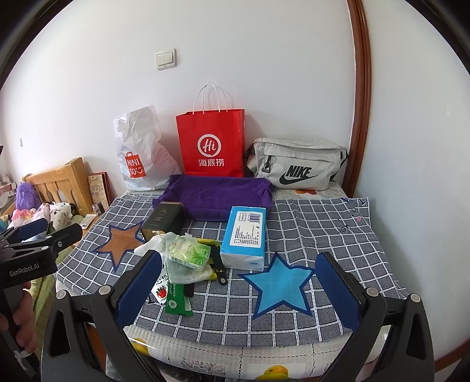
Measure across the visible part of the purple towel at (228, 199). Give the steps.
Actual size ≈ 36.2 cm
Edge pixels: (159, 196), (272, 201)
Apparent size = √((272 − 159)² + (201 − 196)²) = 113 px
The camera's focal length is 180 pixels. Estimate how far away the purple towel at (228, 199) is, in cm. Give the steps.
Depth = focal length × actual size ÷ apparent size = 180 × 36.2 ÷ 113 = 57.7 cm
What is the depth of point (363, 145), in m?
0.622
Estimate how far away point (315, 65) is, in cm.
52.6
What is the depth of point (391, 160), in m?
0.453
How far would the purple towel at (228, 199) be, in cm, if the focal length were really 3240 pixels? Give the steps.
Depth = focal length × actual size ÷ apparent size = 3240 × 36.2 ÷ 113 = 1037.9 cm
